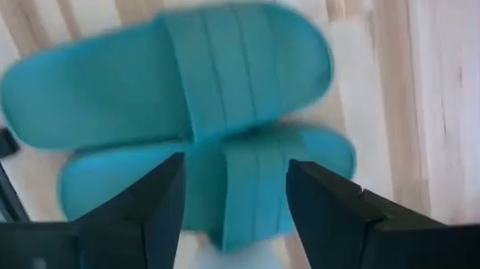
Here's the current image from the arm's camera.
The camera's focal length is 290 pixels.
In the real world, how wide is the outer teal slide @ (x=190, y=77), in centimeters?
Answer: 9.8 centimetres.
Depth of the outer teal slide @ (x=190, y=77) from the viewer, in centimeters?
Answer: 19.3 centimetres.
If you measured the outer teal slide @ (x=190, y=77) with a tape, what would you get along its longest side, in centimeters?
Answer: 26.3 centimetres.
